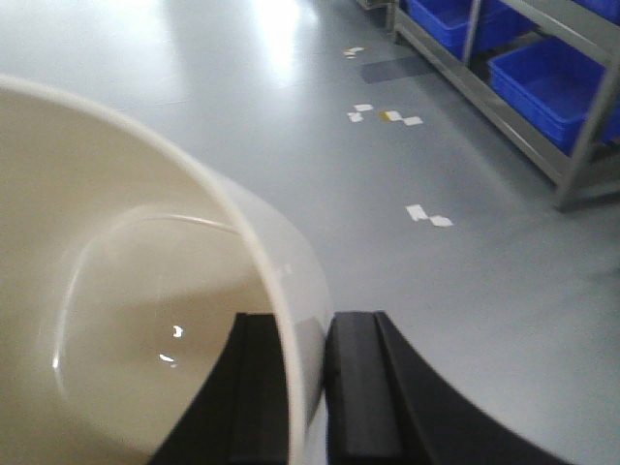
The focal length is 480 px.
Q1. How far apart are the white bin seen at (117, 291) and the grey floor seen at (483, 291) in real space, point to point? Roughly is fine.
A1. 123 centimetres

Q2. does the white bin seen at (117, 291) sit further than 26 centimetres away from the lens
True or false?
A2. false

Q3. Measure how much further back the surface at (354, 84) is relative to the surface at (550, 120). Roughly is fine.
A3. 68 centimetres

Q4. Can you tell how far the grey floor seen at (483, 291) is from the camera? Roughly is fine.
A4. 127 centimetres

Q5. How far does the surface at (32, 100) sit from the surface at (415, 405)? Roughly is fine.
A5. 11 centimetres

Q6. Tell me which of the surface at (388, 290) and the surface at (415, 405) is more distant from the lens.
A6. the surface at (388, 290)

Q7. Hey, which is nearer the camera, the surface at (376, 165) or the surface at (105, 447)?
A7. the surface at (105, 447)

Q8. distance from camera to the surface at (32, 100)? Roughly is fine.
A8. 12 centimetres

